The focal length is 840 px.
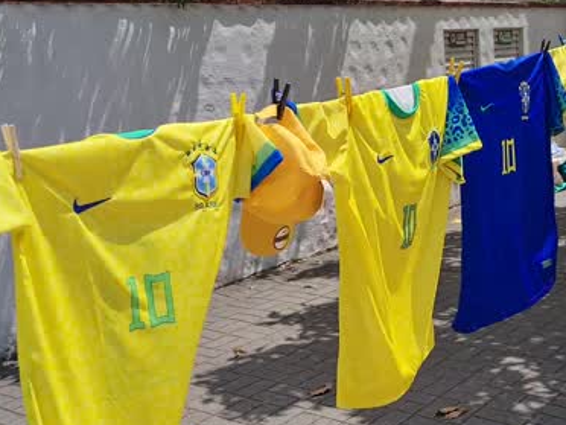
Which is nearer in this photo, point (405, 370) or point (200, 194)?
point (200, 194)

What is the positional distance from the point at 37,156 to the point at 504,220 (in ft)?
7.65

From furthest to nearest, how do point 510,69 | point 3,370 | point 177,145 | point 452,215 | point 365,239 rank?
point 452,215 → point 3,370 → point 510,69 → point 365,239 → point 177,145

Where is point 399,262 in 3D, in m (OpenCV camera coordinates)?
(0.47, 0.20, 3.37)

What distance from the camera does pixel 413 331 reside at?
3443 millimetres

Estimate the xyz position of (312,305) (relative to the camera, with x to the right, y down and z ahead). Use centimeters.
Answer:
(25, 76, 691)

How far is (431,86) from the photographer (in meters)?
3.49

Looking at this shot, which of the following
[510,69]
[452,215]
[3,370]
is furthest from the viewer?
[452,215]

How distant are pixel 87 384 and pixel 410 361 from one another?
1420mm

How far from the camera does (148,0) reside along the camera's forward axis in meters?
6.53

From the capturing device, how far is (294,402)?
504cm

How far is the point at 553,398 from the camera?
15.8 ft

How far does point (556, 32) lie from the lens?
12358 mm

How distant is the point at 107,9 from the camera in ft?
20.6

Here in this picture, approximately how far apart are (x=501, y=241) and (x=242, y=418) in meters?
1.91

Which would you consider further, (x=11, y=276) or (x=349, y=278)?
(x=11, y=276)

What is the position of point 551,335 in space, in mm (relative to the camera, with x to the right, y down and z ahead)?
(1908, 878, 5833)

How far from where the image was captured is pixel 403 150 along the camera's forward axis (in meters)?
3.36

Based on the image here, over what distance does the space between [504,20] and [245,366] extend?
7.16m

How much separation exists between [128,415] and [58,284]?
0.46 metres

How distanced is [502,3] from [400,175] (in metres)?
8.40

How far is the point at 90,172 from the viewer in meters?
2.42

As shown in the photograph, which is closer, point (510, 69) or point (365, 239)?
point (365, 239)
